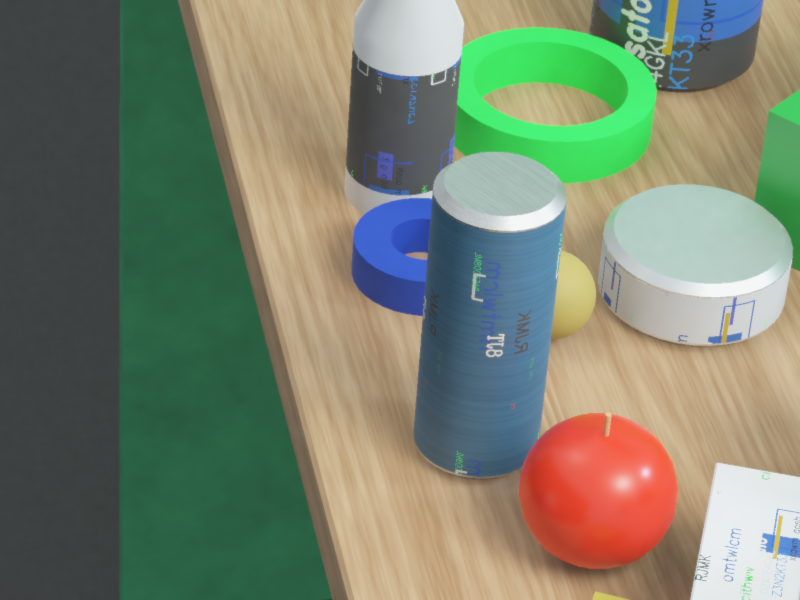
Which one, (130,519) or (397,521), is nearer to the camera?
(397,521)

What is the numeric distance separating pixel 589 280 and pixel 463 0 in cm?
29.2

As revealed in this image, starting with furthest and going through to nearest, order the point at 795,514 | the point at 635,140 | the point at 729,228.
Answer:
the point at 635,140
the point at 729,228
the point at 795,514

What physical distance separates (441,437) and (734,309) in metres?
0.16

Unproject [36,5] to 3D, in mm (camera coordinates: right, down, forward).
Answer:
(-340, -275, 2681)

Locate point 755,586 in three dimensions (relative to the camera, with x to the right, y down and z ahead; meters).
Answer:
(0.134, 0.108, 1.085)

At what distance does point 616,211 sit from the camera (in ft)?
4.25

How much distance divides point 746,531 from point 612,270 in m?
0.20

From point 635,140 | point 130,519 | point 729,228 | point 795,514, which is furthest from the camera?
point 130,519

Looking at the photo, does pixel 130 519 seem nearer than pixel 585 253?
No

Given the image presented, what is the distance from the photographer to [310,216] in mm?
1339

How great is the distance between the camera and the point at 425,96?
130.0 centimetres

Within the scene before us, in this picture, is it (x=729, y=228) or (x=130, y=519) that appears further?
(x=130, y=519)

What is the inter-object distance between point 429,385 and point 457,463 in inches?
1.43

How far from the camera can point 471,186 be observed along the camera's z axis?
3.704 ft

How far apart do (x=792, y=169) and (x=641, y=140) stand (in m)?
0.11

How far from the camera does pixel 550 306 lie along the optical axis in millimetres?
1153

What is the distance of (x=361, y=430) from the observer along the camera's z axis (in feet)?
3.99

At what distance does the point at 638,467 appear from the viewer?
112.2 cm

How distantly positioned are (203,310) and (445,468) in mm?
705

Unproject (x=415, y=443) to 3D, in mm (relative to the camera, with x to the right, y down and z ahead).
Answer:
(7, 60, 1203)

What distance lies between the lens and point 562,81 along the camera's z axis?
1.44 meters

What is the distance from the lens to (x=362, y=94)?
1308mm
